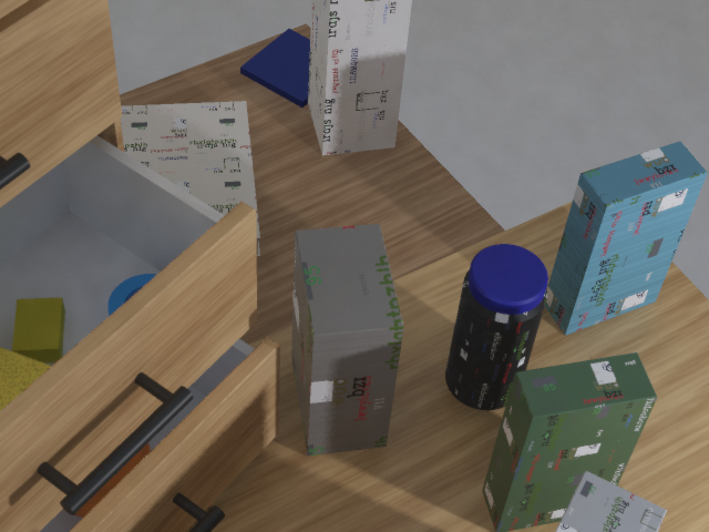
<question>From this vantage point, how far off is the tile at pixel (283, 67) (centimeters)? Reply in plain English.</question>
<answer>121.6 centimeters from the camera.</answer>
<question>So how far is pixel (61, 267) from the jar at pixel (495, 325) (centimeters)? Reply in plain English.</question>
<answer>About 31.6 centimeters.</answer>
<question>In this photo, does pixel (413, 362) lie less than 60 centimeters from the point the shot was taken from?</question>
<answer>Nope</answer>
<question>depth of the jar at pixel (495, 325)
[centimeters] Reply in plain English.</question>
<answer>88.6 centimeters or so.</answer>
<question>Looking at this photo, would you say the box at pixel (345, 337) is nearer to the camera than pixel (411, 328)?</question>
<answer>Yep</answer>
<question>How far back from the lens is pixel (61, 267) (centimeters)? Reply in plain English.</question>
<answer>Maybe 87.5 centimeters.</answer>
